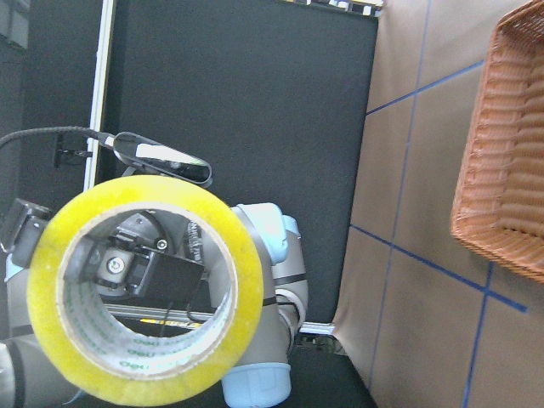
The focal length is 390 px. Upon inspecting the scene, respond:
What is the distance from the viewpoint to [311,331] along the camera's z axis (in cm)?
146.1

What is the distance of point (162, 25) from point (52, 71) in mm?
394

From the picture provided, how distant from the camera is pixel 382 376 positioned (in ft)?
3.245

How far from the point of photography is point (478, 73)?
735 mm

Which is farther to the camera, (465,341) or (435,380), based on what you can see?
(435,380)

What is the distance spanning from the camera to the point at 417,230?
2.948 feet

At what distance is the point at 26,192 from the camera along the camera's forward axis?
4.326 ft

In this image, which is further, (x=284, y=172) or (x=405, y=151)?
(x=284, y=172)

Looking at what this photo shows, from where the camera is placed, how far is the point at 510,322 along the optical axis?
22.63 inches

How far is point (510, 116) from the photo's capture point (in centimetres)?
59.5

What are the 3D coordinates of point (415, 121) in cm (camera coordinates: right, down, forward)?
(35.6, -20.2, 98.5)

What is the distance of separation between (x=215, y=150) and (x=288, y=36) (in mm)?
472

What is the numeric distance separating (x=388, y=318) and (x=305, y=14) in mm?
1031

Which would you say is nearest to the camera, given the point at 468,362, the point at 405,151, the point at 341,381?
the point at 468,362

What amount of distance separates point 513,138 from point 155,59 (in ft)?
3.747

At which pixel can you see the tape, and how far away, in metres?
(139, 293), 0.288 metres

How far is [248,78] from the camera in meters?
1.378

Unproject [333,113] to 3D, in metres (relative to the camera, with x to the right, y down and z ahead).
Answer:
(0.217, -0.320, 1.410)
